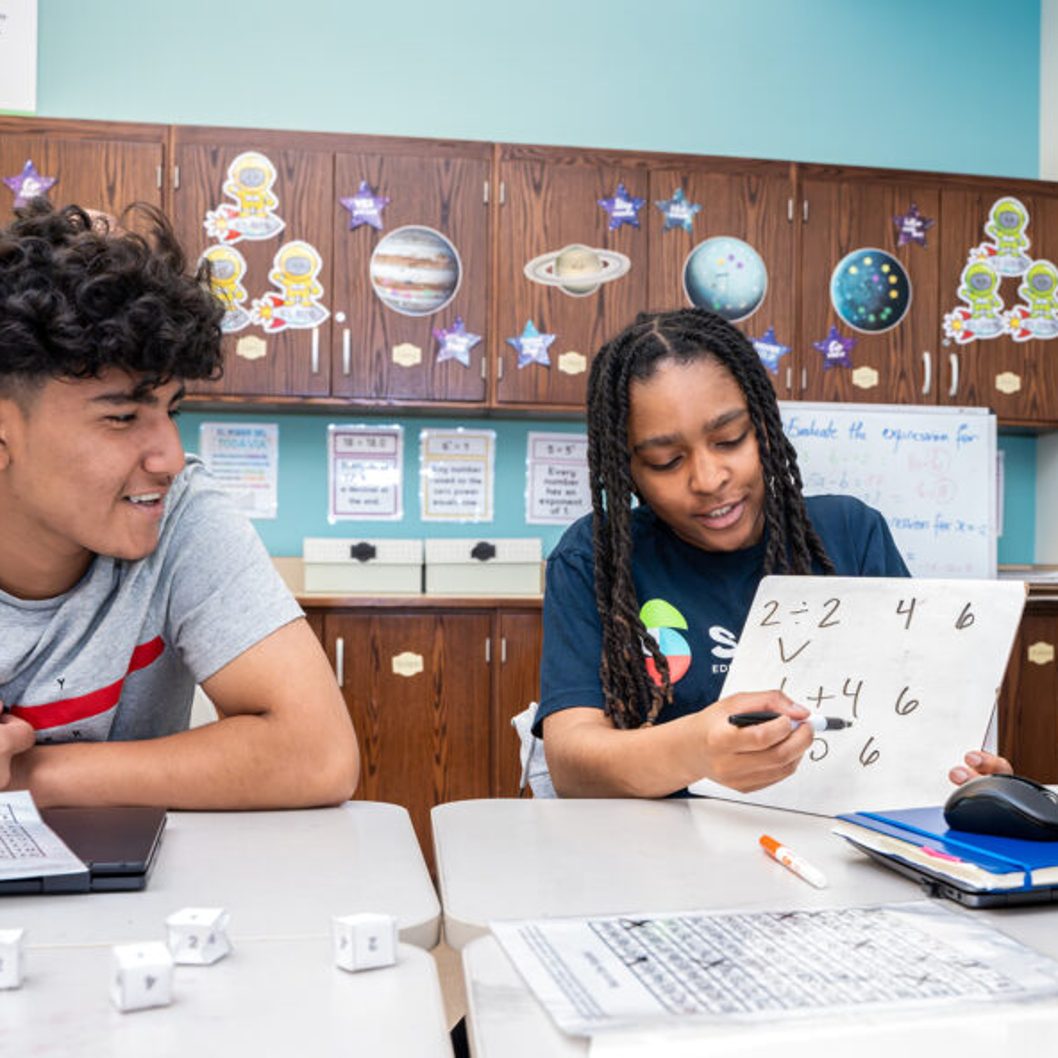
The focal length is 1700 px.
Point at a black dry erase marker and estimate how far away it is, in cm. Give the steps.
Location: (769, 715)
Edge pixels: (728, 717), (848, 722)
Size in pixels = sqrt((848 - 728)**2 + (722 - 717)**2) = 120 px
Physical size ~ 9.5 cm
Distance = focal length * physical size / size in pixels = 1700 * 9.5 / 120 = 134.6 cm
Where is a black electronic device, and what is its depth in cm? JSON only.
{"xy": [1012, 810], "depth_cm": 111.6}
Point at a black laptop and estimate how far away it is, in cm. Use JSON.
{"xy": [88, 839], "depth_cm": 116.9}
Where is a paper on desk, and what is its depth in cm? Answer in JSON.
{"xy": [772, 965], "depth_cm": 91.1}
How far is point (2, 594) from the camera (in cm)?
146.4
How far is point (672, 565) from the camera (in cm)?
175.5
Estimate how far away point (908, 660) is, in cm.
134.4
